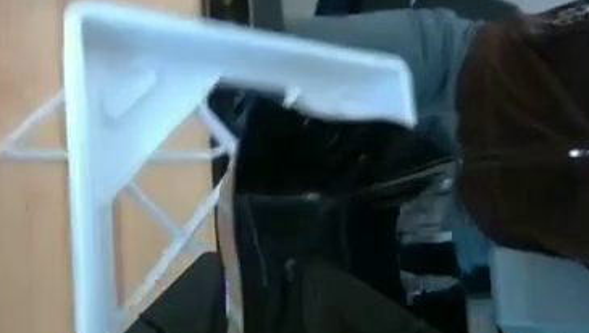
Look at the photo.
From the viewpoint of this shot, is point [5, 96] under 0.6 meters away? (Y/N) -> Y.
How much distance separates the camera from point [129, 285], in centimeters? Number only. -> 28.3
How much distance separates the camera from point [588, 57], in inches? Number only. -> 23.4
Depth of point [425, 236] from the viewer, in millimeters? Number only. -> 164
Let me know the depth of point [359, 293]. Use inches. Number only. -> 3.5
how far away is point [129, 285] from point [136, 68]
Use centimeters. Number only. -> 17.2
